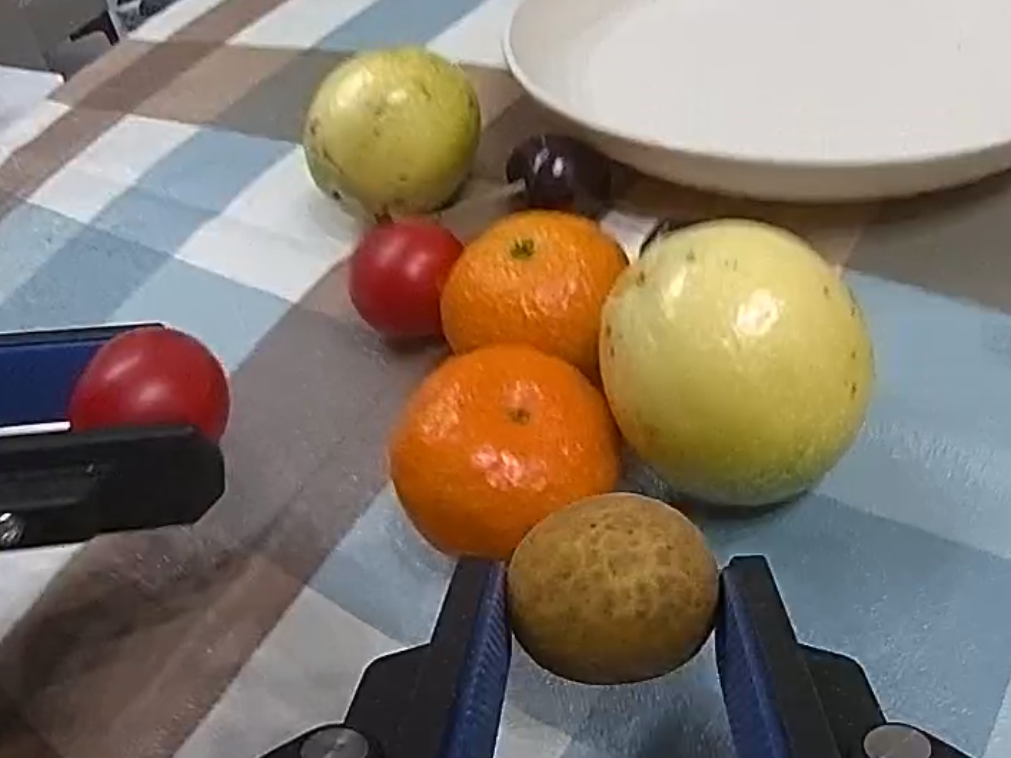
- Would nudging the round brownish-yellow fruit at 611,584 leftward in the camera's view give it more room from the tomato at 150,378?
- no
- If the tomato at 150,378 were turned to face away from the round brownish-yellow fruit at 611,584, which way would it face in the image, right or left?
- left
- Compared with panning left, does panning the camera right carry less or more chance of the yellow fruit at 738,371 blocking the middle of the view?
- more
